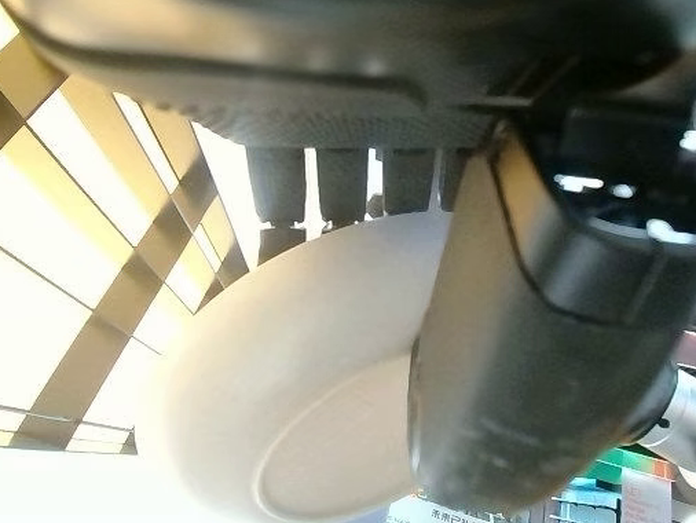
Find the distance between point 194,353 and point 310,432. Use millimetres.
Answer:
31 mm
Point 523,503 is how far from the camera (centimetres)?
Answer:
7.1 cm
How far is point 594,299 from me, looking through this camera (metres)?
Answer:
0.045 m
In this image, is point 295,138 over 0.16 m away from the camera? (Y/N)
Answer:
N
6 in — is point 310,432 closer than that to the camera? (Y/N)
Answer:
Y
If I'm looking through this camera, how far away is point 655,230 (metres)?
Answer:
0.043 m
